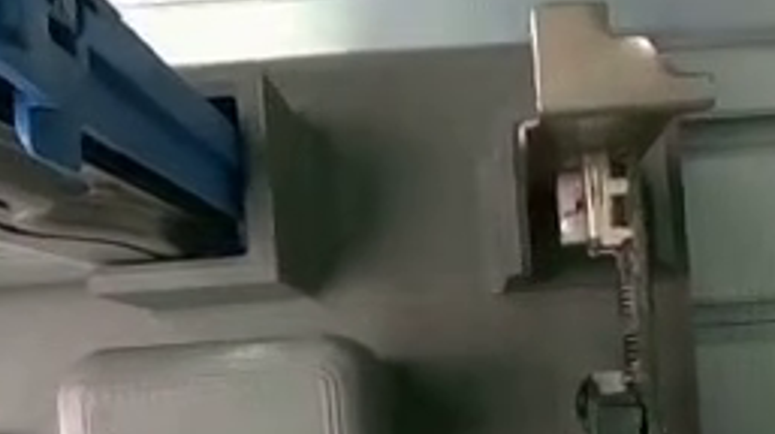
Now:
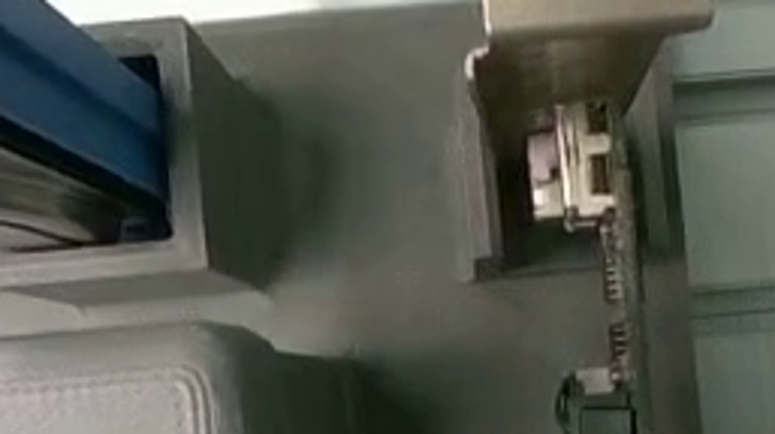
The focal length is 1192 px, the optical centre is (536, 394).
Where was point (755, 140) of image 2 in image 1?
[752, 170]
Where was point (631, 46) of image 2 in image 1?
[649, 120]
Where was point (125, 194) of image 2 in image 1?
[207, 215]
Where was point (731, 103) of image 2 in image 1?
[731, 138]
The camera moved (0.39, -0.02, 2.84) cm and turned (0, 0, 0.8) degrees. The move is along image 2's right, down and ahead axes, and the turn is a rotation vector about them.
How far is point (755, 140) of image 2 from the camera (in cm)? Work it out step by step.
Same point in image 1: (752, 170)
Lens distortion: small
Corrected for the turn = (752, 170) rotated by (0, 0, -0.8) degrees = (749, 167)
Parallax in y = 167 - 140 = 27 px
Pixels from centre = 167 - 394 = -227 px
Depth = (focal length * move down - pixels from centre * move ahead) / parallax = (1192 * (-0.02) - (-227) * 2.84) / 27 = (-23.84 - (-644.68)) / 27 = 620.84 / 27 = 23.0 cm
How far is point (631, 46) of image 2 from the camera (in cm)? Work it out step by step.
Same point in image 1: (649, 120)
Lens distortion: small
Corrected for the turn = (649, 120) rotated by (0, 0, -0.8) degrees = (645, 118)
Parallax in y = 118 - 46 = 72 px
Pixels from centre = 118 - 394 = -276 px
Depth = (focal length * move down - pixels from centre * move ahead) / parallax = (1192 * (-0.02) - (-276) * 2.84) / 72 = (-23.84 - (-783.84)) / 72 = 760 / 72 = 10.6 cm
